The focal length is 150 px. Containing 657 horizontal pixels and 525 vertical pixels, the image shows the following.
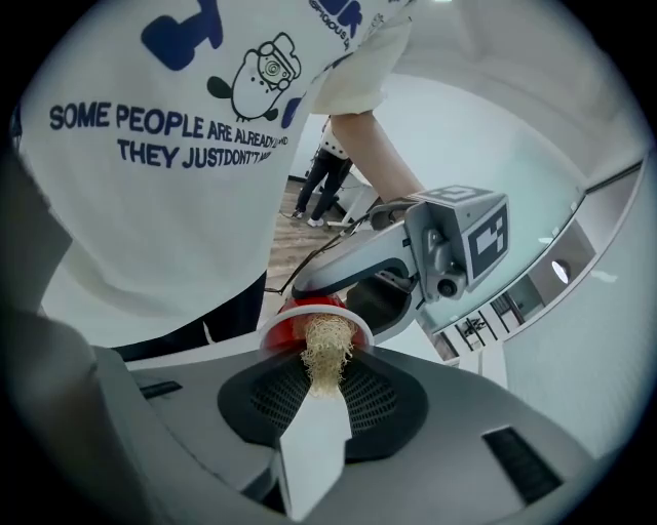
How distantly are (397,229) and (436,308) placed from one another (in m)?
1.94

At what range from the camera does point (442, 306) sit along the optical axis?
1.47 metres

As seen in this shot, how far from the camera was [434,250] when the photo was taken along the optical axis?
11.1cm

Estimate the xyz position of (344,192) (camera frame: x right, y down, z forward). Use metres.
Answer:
(0.236, -1.028, 2.183)

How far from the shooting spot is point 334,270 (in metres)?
0.10

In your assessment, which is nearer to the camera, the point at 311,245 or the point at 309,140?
the point at 311,245

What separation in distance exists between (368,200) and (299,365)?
2.02 metres

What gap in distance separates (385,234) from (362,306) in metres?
0.09

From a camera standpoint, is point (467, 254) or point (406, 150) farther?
point (406, 150)

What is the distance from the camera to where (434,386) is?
0.04 meters

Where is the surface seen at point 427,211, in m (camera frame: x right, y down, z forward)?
(0.080, -0.040, 0.109)

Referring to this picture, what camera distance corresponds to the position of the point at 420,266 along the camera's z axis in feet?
0.40

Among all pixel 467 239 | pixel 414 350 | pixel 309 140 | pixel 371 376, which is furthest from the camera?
pixel 309 140

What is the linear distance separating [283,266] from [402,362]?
1207mm

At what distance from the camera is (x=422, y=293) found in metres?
0.14

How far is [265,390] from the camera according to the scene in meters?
0.06

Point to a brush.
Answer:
[313, 442]

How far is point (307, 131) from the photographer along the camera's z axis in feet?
6.44
